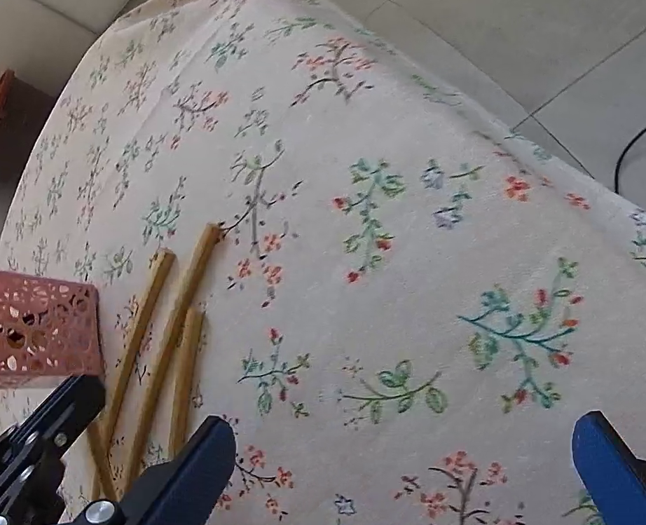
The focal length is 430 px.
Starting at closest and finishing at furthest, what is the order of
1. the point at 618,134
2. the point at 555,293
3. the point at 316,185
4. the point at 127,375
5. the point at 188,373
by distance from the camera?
the point at 555,293
the point at 316,185
the point at 188,373
the point at 127,375
the point at 618,134

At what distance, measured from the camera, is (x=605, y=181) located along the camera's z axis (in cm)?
35.5

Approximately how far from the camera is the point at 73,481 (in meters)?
0.294

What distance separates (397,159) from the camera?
0.591 ft

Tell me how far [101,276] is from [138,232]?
0.056 meters

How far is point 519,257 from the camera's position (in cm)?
14.5

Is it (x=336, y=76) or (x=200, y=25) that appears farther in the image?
(x=200, y=25)

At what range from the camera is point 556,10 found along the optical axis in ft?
1.353

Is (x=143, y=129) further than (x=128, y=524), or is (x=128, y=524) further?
(x=143, y=129)

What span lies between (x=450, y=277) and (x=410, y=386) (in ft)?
0.146

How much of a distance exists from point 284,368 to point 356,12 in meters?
0.574

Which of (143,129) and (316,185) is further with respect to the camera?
(143,129)

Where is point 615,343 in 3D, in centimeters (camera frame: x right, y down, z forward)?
(9.8, 2.6, 12.0)

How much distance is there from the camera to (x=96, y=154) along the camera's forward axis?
0.349m

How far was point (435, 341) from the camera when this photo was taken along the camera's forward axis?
157 millimetres

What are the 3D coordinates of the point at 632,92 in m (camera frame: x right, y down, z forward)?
(0.319, -0.196, 0.351)

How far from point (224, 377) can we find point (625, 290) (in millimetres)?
184

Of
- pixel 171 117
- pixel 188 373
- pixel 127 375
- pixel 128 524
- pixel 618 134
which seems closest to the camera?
pixel 128 524

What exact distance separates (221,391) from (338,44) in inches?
7.67

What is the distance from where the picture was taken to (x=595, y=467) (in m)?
0.080

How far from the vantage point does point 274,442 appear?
18.8cm

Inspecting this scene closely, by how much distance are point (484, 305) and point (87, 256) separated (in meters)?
0.303

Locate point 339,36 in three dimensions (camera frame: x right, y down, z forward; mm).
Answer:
(4, -132, 228)
